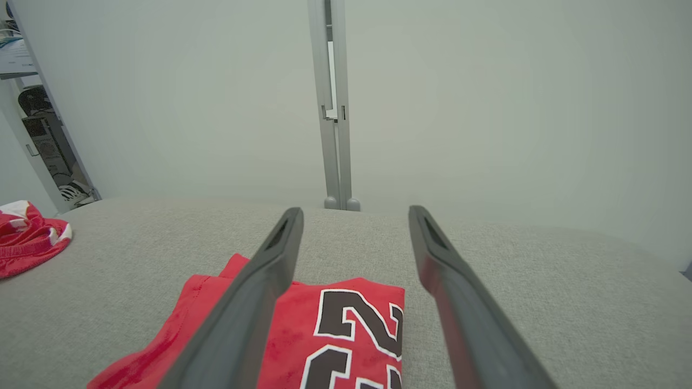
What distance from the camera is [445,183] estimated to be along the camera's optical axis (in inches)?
27.81

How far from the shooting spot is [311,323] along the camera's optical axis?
0.196 metres

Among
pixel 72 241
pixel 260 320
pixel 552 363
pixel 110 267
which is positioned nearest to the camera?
pixel 260 320

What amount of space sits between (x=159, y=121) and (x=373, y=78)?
27.27 inches

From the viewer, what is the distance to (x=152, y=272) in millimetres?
336

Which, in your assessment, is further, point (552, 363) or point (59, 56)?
point (59, 56)

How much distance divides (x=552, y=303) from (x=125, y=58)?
1128 mm

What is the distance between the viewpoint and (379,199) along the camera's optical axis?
775 millimetres

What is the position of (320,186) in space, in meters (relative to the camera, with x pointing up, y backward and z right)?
(0.020, -0.805, -0.076)

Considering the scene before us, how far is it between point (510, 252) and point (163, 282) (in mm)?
439

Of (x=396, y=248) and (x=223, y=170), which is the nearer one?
(x=396, y=248)

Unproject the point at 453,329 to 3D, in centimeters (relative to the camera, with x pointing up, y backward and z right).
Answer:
(-3.4, -6.6, 2.7)

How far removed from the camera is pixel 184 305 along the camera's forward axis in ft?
0.801

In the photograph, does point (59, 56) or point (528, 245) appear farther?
point (59, 56)

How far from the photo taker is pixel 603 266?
1.052ft

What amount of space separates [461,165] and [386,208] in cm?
23.4

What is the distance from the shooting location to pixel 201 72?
28.83 inches

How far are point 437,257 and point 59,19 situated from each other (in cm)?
126.0

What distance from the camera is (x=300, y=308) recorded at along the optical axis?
0.694 ft

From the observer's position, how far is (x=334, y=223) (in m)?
0.431

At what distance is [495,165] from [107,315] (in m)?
0.758

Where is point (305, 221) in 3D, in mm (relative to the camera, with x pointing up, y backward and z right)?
(-46, -438, -65)

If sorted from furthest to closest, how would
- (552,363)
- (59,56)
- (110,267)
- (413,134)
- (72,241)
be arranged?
(59,56), (413,134), (72,241), (110,267), (552,363)
